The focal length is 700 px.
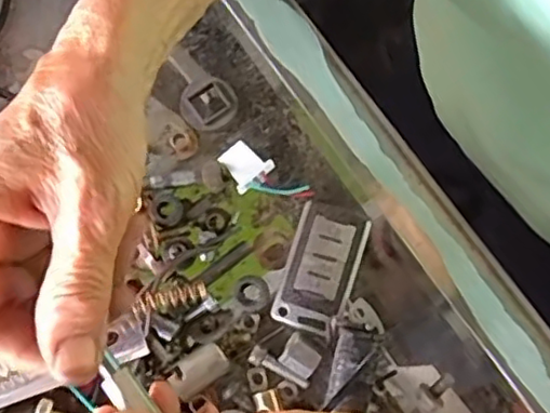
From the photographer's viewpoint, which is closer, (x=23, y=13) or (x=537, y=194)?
(x=23, y=13)

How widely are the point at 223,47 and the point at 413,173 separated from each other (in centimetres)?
11.4

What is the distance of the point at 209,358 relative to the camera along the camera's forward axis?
30.3 centimetres

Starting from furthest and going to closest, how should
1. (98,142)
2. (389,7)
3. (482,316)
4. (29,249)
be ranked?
(389,7) > (482,316) > (29,249) > (98,142)

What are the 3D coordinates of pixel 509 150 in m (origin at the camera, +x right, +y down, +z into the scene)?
(0.177, -0.042, 0.525)

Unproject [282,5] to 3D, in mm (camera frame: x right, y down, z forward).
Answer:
(4, -104, 360)

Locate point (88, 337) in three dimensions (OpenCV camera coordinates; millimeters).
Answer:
(-63, 44, 234)

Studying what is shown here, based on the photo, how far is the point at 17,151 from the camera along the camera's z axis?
22.8 cm

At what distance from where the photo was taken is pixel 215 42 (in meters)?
0.35

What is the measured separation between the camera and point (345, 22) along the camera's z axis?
130.3 centimetres

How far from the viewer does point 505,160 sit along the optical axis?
1.785ft

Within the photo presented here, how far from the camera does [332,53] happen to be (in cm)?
35.7

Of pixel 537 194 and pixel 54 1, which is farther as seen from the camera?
pixel 537 194

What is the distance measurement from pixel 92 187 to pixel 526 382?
0.21 metres

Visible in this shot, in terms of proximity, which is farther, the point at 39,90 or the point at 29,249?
the point at 29,249

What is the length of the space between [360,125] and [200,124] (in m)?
0.08

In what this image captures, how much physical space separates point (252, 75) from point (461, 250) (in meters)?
0.13

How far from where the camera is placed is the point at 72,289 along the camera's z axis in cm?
22.8

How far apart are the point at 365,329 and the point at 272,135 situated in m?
0.10

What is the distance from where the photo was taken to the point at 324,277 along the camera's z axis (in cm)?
31.4

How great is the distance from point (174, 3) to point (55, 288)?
0.13 meters

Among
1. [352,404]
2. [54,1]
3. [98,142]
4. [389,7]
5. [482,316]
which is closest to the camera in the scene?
[98,142]

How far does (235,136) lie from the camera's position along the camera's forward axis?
34.4cm
